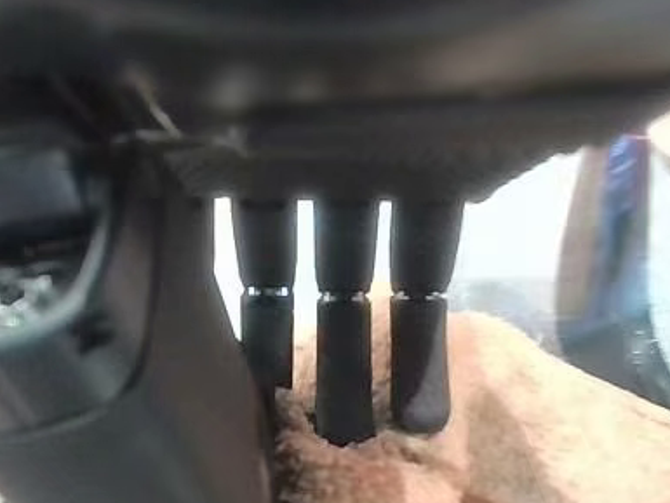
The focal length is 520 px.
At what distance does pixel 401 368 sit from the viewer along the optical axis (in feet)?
0.40

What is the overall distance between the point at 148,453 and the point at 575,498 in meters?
0.10

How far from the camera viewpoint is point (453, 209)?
0.11 metres

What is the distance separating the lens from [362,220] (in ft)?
0.37

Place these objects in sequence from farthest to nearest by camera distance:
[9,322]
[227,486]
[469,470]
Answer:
[469,470] > [227,486] > [9,322]

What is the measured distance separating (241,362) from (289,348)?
49 mm

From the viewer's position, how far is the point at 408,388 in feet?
0.39

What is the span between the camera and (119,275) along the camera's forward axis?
50mm

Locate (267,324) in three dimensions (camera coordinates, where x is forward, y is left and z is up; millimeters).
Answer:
(125, 16, -18)

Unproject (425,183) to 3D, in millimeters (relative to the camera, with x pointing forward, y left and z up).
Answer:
(79, -13, 10)

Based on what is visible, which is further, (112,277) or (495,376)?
(495,376)

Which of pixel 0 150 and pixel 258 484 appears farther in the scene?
pixel 258 484

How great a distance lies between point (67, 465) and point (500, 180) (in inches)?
2.65

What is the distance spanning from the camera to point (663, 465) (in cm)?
12.1

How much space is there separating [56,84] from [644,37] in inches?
2.19

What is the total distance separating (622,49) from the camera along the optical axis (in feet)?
0.18

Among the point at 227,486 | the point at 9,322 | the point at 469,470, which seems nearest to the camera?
the point at 9,322

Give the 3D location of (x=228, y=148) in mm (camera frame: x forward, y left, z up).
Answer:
(61, 12, 11)

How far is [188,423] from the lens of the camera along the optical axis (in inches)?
2.39

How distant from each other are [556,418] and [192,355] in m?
0.10

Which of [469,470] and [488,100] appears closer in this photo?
[488,100]

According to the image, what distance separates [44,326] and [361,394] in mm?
83

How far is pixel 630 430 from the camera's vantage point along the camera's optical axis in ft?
0.42
